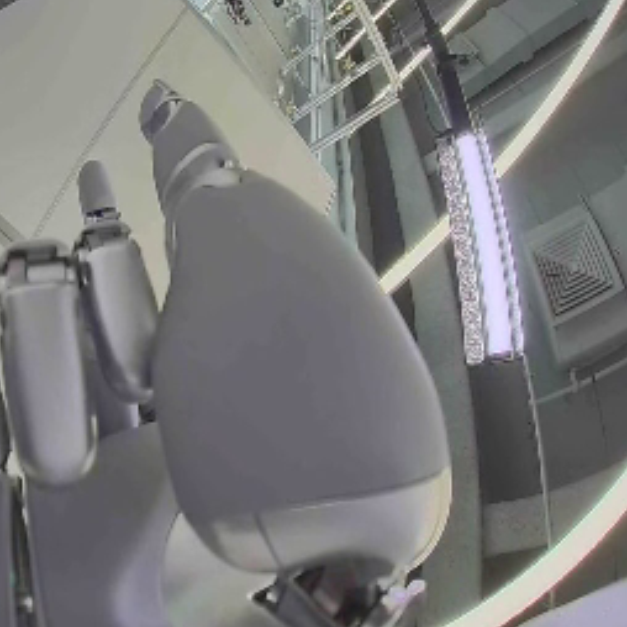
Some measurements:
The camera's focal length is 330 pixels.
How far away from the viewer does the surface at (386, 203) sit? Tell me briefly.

230.2cm from the camera.

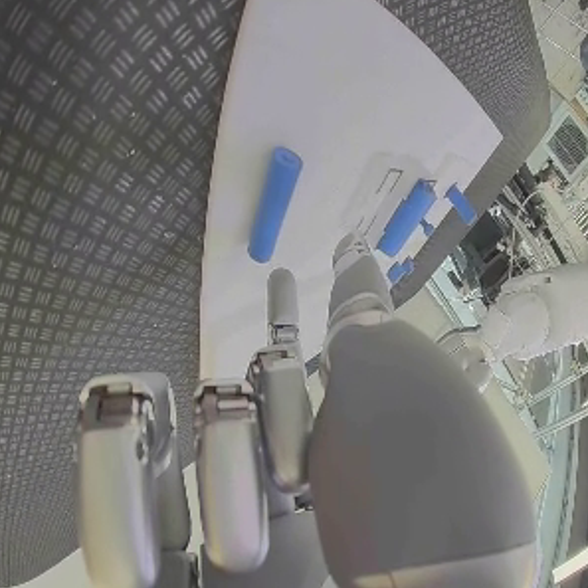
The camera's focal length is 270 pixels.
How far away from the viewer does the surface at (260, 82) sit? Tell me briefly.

9.4cm from the camera.

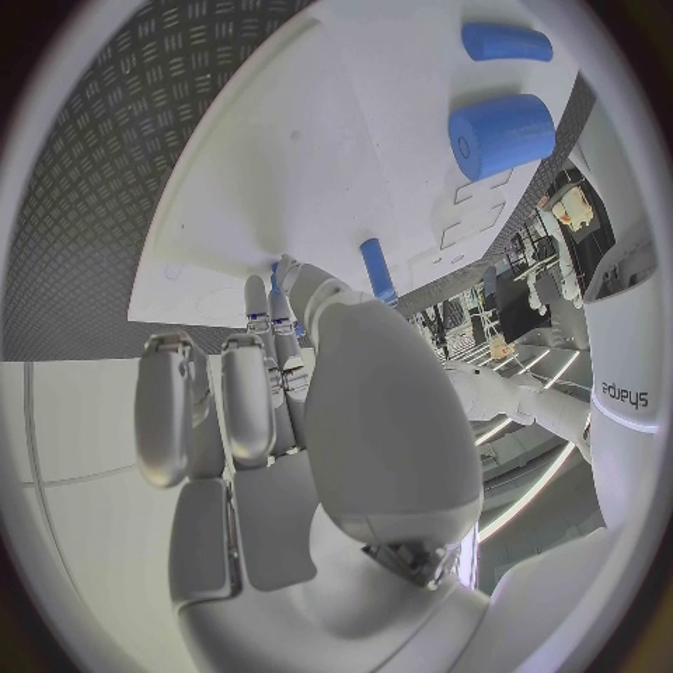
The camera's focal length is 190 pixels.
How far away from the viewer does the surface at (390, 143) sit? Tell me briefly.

7.9cm from the camera.

